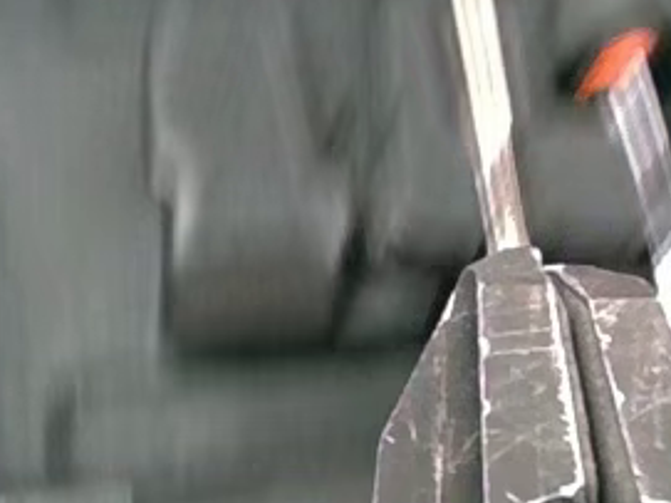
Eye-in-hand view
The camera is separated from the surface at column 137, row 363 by 13.4 centimetres.
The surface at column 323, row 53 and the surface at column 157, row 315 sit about 4.3 centimetres from each other.
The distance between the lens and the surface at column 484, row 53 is 14.0 centimetres.
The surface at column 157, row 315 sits 13.7 centimetres from the camera.
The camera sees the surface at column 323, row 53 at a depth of 14.1 centimetres.
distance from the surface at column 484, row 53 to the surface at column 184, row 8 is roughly 4.2 centimetres
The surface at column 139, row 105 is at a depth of 15.1 centimetres.
